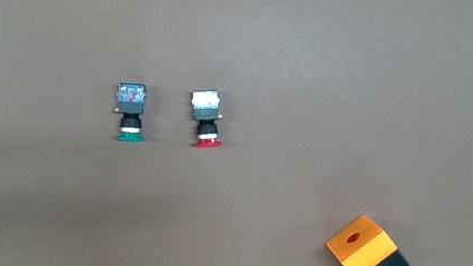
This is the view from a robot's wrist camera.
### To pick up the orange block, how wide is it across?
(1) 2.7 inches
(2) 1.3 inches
(1)

